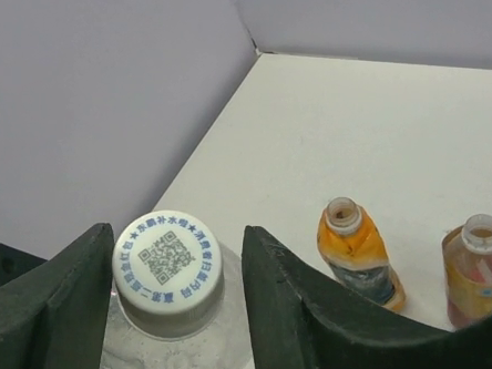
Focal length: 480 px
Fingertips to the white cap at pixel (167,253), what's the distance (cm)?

2.1 cm

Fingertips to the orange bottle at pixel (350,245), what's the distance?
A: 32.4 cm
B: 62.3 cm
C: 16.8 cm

A

